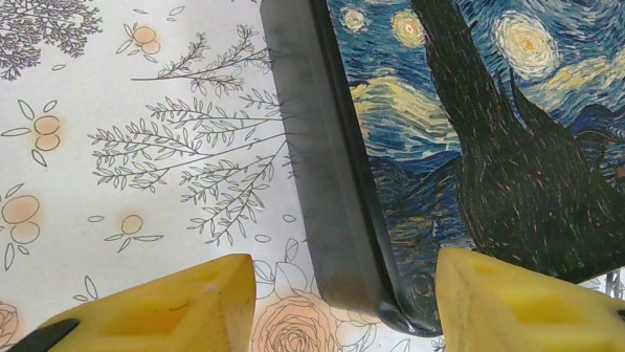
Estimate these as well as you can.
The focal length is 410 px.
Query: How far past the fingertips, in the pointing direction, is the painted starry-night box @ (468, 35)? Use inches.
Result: Around 3.5 inches forward.
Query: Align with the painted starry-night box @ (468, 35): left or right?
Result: Right, no doubt.
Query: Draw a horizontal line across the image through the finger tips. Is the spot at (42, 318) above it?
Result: No.
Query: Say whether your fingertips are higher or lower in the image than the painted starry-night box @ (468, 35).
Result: The fingertips are lower in the image.
